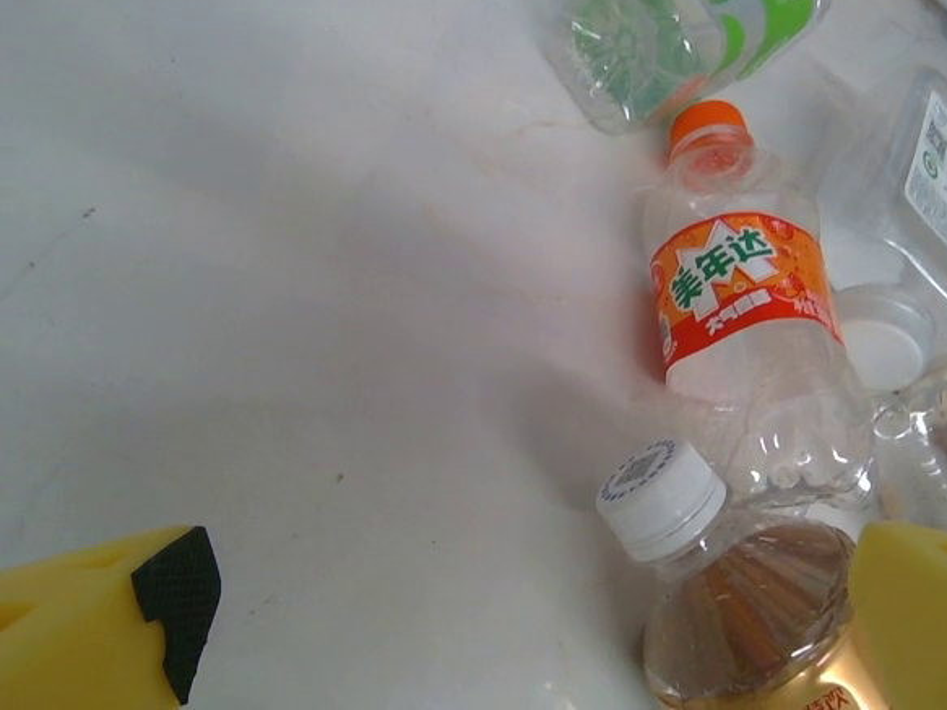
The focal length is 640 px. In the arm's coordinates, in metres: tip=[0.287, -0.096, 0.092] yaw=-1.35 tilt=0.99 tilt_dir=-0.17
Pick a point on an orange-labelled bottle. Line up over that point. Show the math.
Orange-labelled bottle: pixel (739, 288)
Spot straight below the gripper: (373, 580)
Error right in the picture ≈ 0.089 m
Error up in the picture ≈ 0.080 m
Picture right, in the arm's axes = (cos(yaw), sin(yaw)) = (cos(-1.35), sin(-1.35)) = (0.219, -0.976)
Picture up, in the arm's axes = (-sin(yaw), cos(yaw)) = (0.976, 0.219)
Move = error right × picture right + error up × picture up = 0.089 × (0.219, -0.976) + 0.080 × (0.976, 0.219) = (0.098, -0.069) m
Goal = tip + move = (0.287, -0.096) + (0.098, -0.069) = (0.385, -0.165) m
Distance to move = √(0.098² + (-0.069)²) = 0.120 m
Already lined up (within 0.02 m)? 0.120 ≥ 0.02, so no
